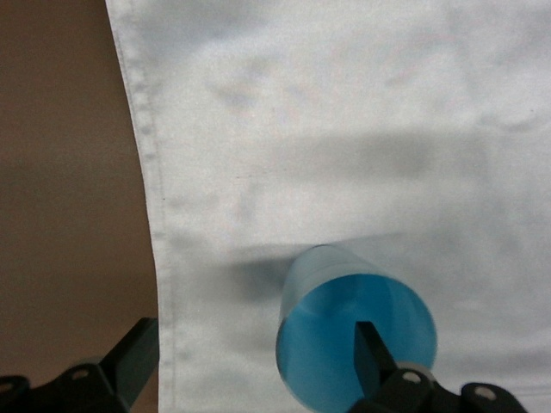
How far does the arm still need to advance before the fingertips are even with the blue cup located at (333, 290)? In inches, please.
~2.7 inches
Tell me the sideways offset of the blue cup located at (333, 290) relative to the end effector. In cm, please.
right by 4.9 centimetres
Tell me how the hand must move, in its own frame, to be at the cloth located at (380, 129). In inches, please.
right by 3.1 inches, up by 4.3 inches and forward by 2.6 inches
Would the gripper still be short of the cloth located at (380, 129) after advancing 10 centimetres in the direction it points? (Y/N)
N
